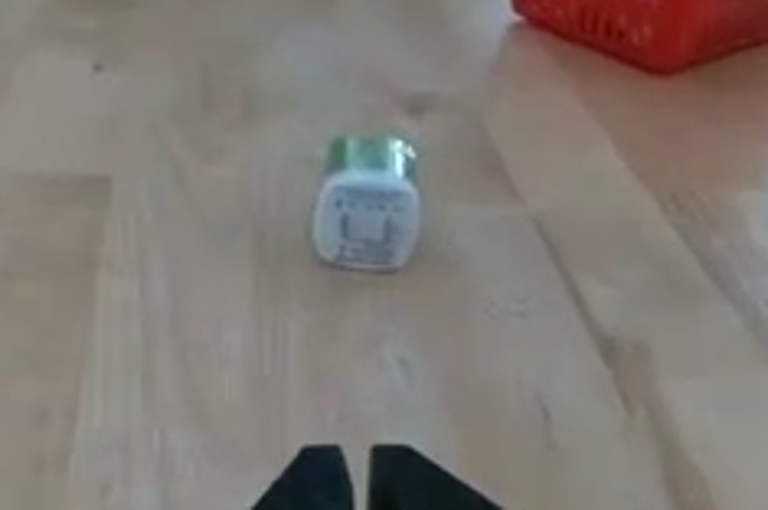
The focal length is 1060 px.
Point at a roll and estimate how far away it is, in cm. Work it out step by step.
Position in the image: (367, 210)
Opposite edges: (366, 135), (366, 269)
Apparent size = 269 - 135 = 134 px
Physical size ≈ 4.2 cm
Distance from the camera = focal length · physical size / apparent size = 1060 · 4.2 / 134 = 33.2 cm
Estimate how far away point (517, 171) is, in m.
0.378
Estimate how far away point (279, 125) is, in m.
0.399
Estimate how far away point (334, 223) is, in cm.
31.7
